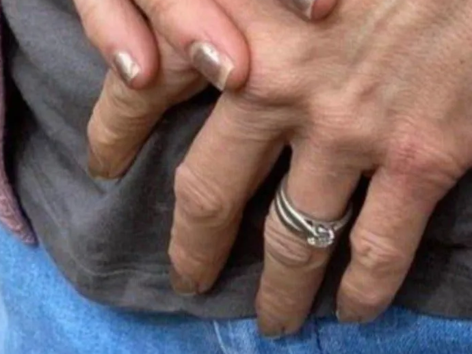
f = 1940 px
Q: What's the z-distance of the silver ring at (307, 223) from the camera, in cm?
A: about 52 cm
